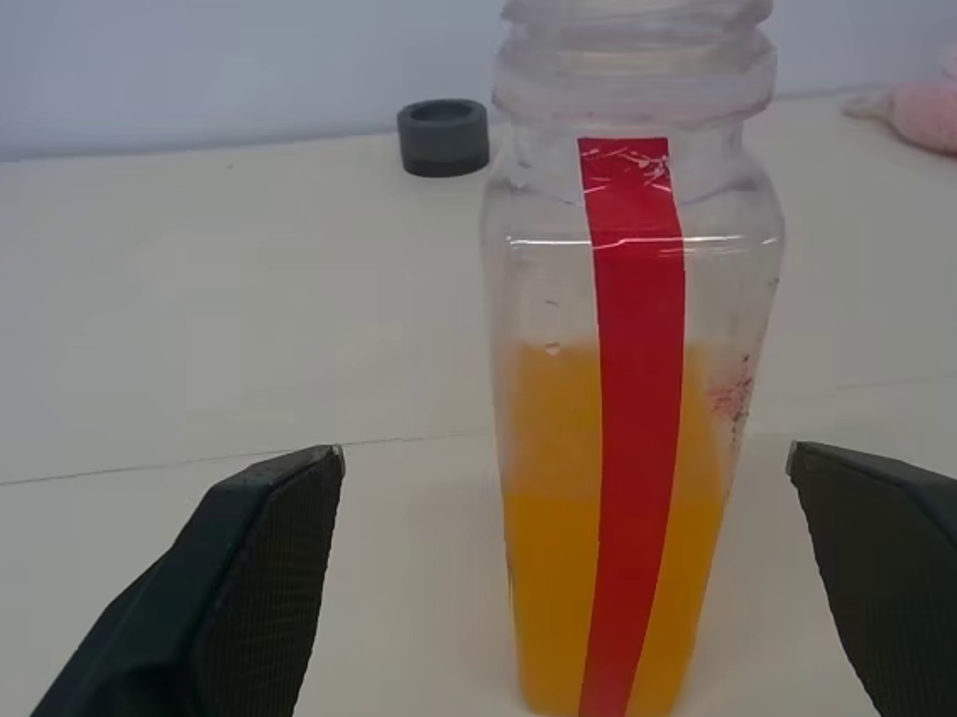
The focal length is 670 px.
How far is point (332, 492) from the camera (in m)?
0.098
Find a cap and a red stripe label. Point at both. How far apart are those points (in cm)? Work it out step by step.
Cap: pixel (440, 131), depth ≈ 44.4 cm
Red stripe label: pixel (636, 235), depth ≈ 9.6 cm
Gap in the image plane ≈ 17.5 cm
Depth gap = 44.4 - 9.6 = 34.8 cm
Total distance = √(gap in the image plane² + depth gap²) = √(17.5² + 34.8²) = 39.0 cm
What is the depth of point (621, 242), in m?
0.096
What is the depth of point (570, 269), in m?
0.098
